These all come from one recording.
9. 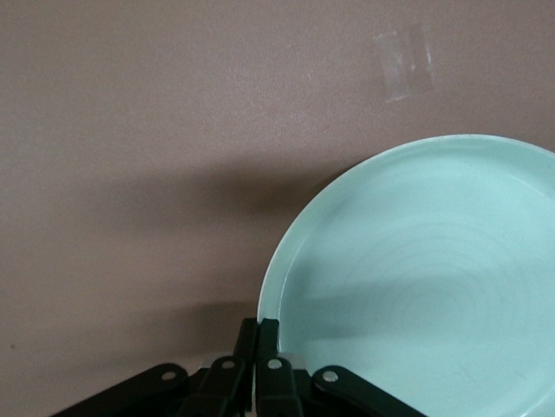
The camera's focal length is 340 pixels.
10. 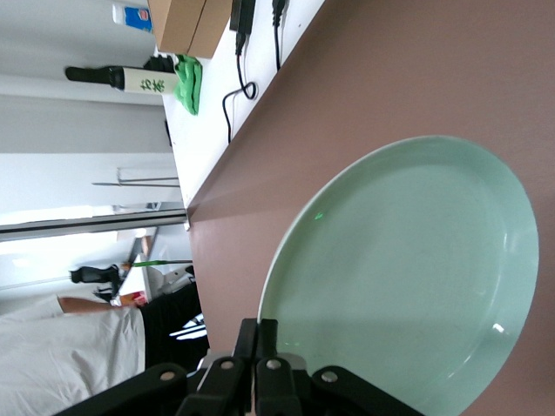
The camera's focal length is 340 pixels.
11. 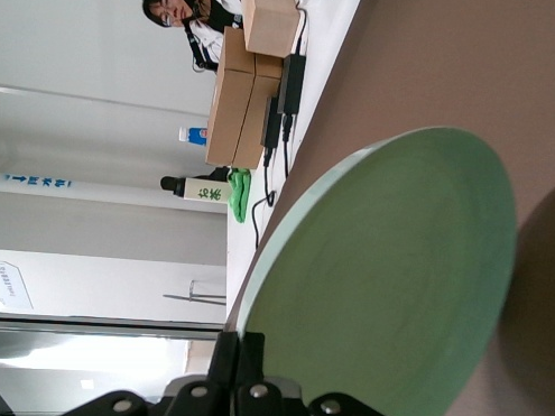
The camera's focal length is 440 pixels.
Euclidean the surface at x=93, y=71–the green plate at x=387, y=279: 243.9 cm
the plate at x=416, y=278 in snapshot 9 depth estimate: 17.2 cm
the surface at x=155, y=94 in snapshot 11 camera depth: 237.6 cm
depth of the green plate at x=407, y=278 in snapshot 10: 18.1 cm
